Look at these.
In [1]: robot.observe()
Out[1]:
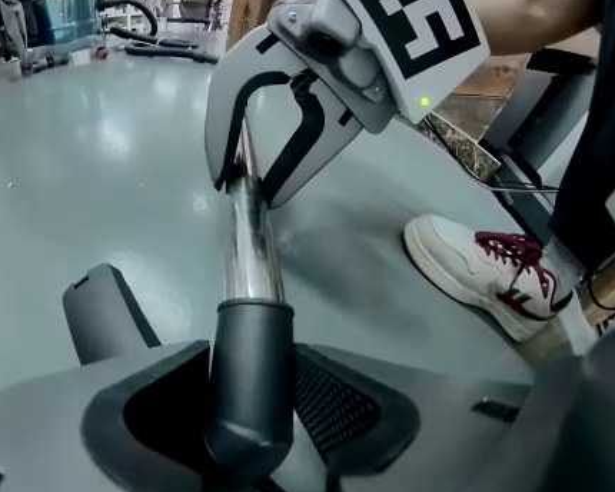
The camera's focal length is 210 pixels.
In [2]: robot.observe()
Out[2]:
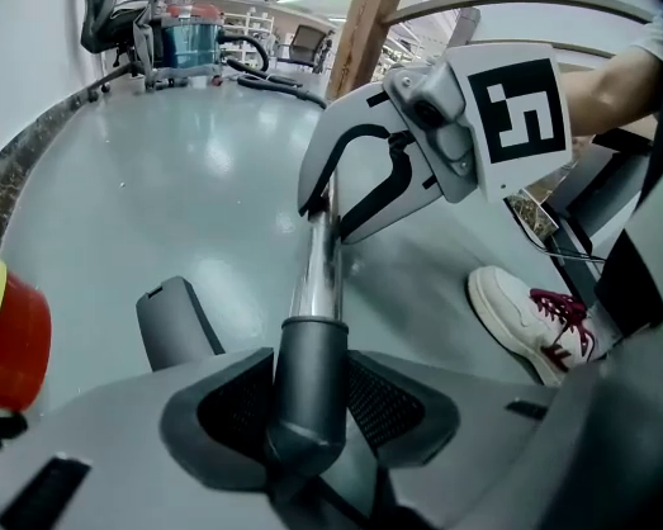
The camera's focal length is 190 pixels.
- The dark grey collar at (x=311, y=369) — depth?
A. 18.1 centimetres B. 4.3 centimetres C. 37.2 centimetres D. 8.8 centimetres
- D
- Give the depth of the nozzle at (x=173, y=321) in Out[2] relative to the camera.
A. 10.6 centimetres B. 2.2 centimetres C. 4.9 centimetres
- A
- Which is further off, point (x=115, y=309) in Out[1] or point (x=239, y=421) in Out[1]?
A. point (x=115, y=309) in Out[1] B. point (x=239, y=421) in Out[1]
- A
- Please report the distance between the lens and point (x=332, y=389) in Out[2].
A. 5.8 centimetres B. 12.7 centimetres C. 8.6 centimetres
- C
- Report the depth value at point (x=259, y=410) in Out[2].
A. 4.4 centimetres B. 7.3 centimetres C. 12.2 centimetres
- B
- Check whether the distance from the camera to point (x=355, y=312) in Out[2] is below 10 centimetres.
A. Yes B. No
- B
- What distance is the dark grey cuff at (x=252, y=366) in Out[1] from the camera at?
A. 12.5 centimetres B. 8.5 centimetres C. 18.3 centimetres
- B
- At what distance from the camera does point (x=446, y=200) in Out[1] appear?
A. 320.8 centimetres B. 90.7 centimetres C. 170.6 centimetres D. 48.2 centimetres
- D
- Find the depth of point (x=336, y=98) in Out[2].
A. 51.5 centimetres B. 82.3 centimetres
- B
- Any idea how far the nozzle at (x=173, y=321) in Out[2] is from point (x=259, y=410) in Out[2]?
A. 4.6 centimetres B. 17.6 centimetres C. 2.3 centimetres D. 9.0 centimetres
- D
